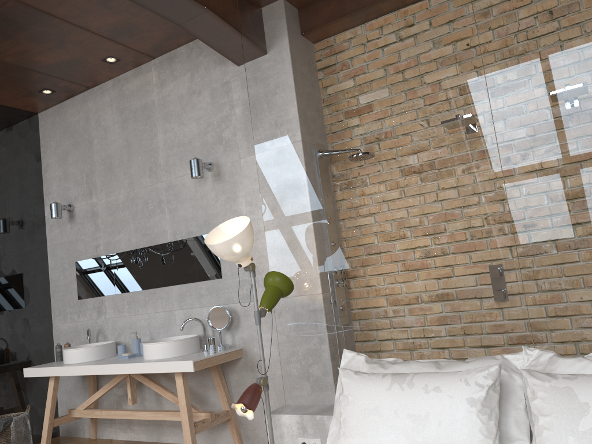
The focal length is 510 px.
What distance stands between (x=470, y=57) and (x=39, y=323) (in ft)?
15.4

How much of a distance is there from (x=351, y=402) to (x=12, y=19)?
3589 mm

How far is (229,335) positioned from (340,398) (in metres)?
1.93

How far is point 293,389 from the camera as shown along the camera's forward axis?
9.89 feet

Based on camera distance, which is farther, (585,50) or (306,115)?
(306,115)

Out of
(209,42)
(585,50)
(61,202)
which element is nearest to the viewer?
(585,50)

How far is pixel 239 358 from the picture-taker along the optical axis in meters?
4.01

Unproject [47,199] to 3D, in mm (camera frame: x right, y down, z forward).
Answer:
(-2610, -240, 5388)

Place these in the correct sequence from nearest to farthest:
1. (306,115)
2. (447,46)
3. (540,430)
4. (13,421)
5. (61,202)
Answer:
1. (540,430)
2. (447,46)
3. (306,115)
4. (13,421)
5. (61,202)

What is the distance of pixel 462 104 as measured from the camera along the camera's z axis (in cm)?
257

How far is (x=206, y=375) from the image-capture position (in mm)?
4175

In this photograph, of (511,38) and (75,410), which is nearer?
(511,38)

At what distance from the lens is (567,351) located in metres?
2.29

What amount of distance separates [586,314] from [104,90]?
14.7 ft

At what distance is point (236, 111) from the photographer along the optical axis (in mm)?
4127

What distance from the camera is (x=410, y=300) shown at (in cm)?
267

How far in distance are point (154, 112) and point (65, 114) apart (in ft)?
4.27

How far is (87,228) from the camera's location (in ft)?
16.5

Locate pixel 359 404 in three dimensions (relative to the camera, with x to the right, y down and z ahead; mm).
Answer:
(271, 774, 2176)

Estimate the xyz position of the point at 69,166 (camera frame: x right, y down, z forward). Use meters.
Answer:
(-2.30, -0.56, 5.22)

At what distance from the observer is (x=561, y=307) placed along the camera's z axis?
7.57 feet

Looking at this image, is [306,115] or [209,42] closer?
[306,115]

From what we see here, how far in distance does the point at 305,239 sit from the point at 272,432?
3.50 ft
